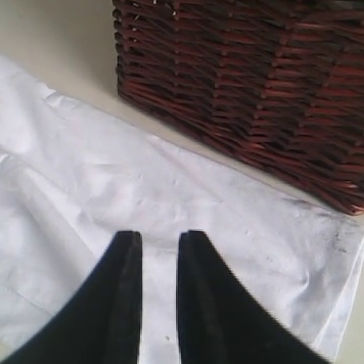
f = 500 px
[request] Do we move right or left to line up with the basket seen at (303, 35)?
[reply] right
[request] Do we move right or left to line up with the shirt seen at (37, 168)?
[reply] left
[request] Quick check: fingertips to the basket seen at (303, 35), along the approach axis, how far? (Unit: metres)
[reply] 0.22 metres
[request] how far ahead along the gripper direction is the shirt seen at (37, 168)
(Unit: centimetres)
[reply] 33 centimetres
